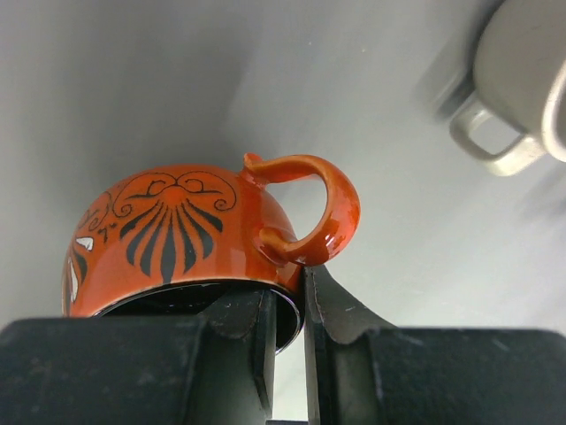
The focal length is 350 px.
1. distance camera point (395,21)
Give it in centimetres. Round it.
Maybe 13 centimetres.
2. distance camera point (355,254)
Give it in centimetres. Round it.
Maybe 21 centimetres.
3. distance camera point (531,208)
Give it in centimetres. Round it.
Maybe 22 centimetres.
